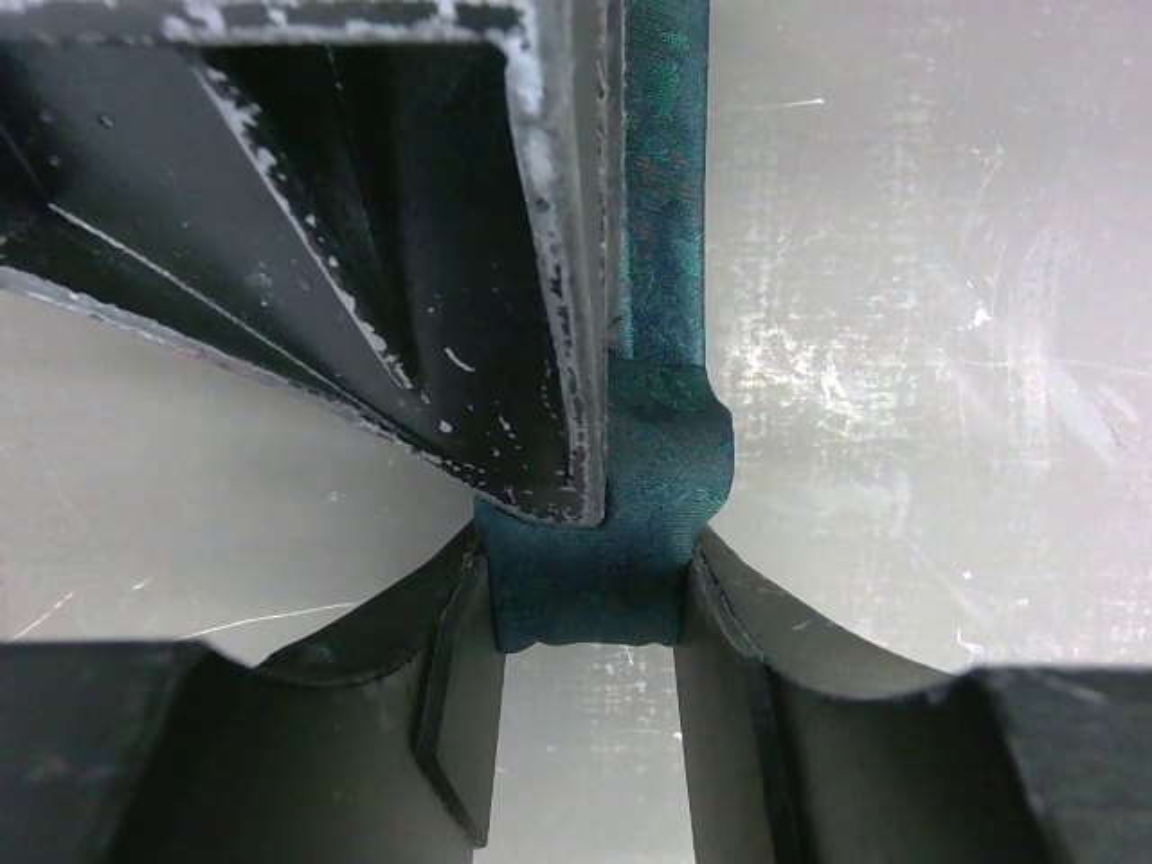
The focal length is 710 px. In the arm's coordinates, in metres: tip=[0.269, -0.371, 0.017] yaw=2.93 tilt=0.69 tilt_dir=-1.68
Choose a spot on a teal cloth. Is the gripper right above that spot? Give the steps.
Teal cloth: at (605, 584)
Where the gripper would land: (589, 523)
Gap right in the picture ~ 0.006 m
Gap up in the picture ~ 0.001 m
Picture right, in the arm's axes = (cos(yaw), sin(yaw)) = (cos(2.93), sin(2.93)) = (-0.978, 0.210)
Picture up, in the arm's axes = (-sin(yaw), cos(yaw)) = (-0.210, -0.978)
Move = gap right * picture right + gap up * picture up = 0.006 * (-0.978, 0.210) + 0.001 * (-0.210, -0.978) = (-0.006, 0.000) m
Goal = tip + move = (0.269, -0.371) + (-0.006, 0.000) = (0.263, -0.371) m
Length of the move = sqrt((-0.006)**2 + 0.000**2) = 0.006 m
Lined up (within 0.02 m)? 0.006 < 0.02, so yes
